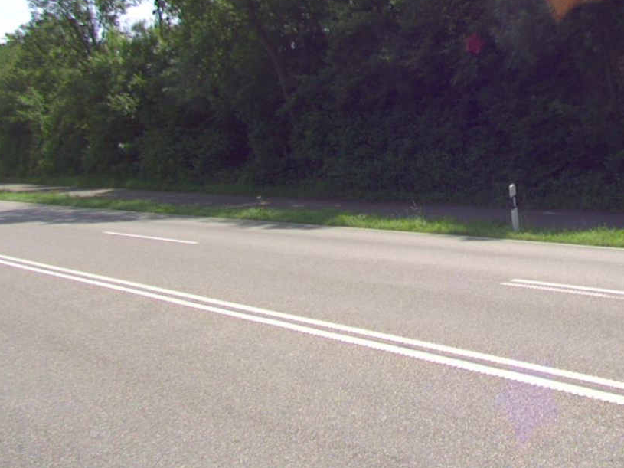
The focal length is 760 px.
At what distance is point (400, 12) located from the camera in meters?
26.7

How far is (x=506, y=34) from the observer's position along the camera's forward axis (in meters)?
20.4

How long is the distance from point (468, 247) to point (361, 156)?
17098 mm

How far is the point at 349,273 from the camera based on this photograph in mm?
10790

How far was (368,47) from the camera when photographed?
28.4m

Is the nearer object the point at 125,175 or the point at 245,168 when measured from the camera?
the point at 245,168

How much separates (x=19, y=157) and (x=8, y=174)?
5150 millimetres

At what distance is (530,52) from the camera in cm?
2073

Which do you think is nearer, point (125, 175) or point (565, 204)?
point (565, 204)

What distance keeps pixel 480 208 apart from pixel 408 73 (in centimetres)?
584

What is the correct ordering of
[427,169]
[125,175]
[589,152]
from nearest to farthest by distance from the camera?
[589,152]
[427,169]
[125,175]

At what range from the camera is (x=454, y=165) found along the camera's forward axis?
25.7 meters

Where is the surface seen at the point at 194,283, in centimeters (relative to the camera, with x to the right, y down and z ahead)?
(-146, 60, 1053)

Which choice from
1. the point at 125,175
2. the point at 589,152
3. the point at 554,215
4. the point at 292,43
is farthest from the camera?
the point at 125,175

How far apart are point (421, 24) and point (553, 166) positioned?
634 centimetres

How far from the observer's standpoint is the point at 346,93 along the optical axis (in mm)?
30019

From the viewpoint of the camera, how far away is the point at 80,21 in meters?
54.5

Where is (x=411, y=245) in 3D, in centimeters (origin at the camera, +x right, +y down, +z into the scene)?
(185, 21, 1411)

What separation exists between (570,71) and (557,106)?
3467 mm

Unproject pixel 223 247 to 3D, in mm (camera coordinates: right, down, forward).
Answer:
(-1604, 214, 15150)

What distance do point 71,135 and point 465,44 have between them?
42.5 m

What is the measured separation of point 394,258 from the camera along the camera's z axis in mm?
12350

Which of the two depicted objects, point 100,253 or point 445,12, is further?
point 445,12
